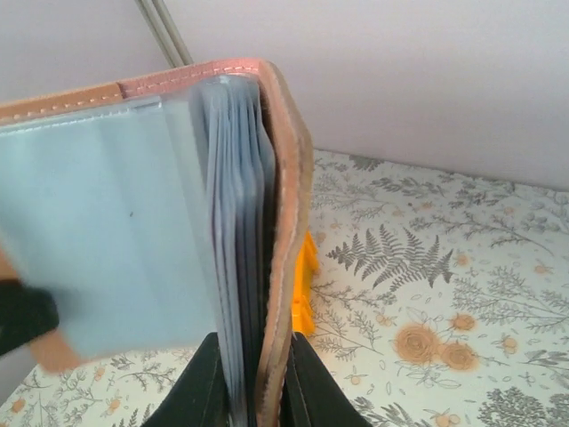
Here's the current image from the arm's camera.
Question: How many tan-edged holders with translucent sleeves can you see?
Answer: Just one

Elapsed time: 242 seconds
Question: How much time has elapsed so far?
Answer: 242 seconds

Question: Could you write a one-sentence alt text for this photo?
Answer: A dark gripper holds an open tan-edged holder with pale translucent sleeves above a surface with a botanical print.

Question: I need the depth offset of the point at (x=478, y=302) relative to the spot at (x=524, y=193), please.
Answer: Approximately -0.075 meters.

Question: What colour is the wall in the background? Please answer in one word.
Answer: White

